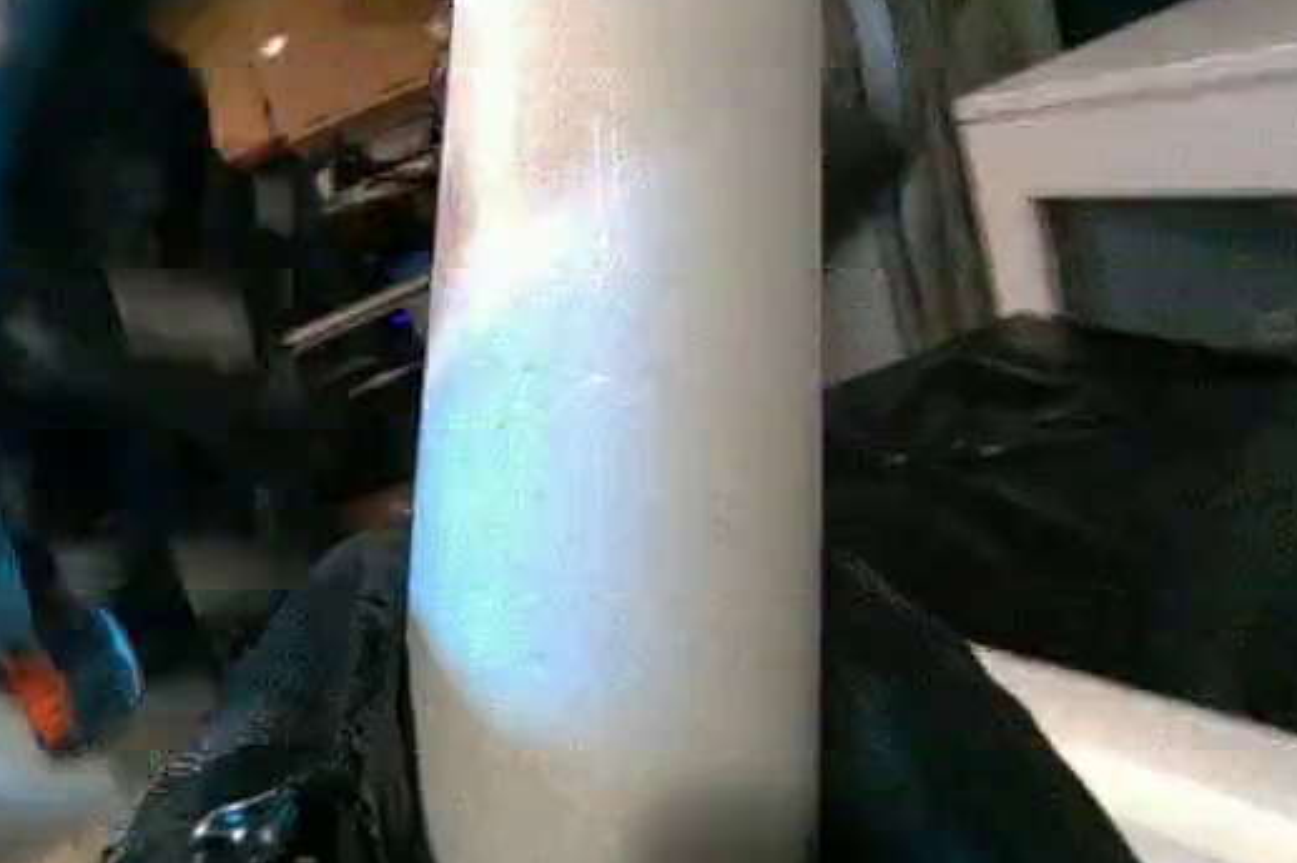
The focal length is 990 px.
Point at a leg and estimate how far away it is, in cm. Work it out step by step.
Pixel: (625, 482)
Endpoints: (413, 503), (820, 510)
Size in the image = √((820 − 413)² + (510 − 503)²) = 407 px
True size ≈ 3.7 cm
Distance = focal length × true size / size in the image = 990 × 3.7 / 407 = 9.0 cm
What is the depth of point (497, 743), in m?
0.081
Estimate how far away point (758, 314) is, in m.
0.086
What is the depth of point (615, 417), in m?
0.084
